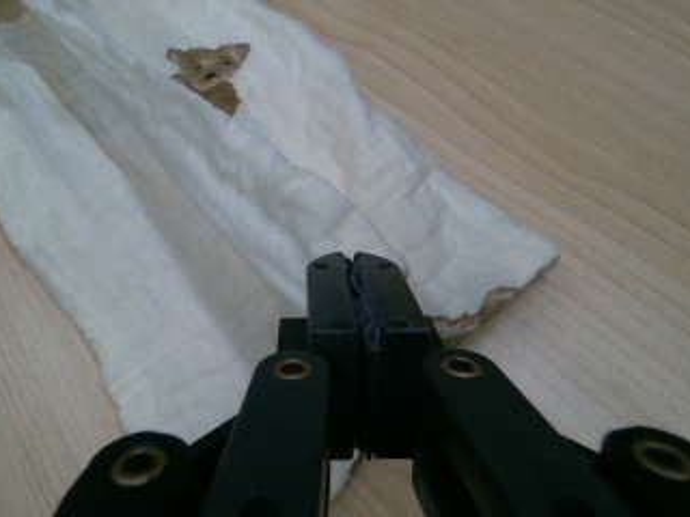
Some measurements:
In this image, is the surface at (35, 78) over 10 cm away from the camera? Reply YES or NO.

YES

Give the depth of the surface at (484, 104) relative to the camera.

20.9 cm

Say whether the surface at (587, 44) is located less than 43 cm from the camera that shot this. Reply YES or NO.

YES

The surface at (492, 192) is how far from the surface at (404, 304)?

11.6 cm

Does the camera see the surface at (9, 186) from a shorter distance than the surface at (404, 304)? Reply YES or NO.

NO

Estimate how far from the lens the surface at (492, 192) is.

18.4 cm

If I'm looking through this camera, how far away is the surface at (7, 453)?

13.6 cm

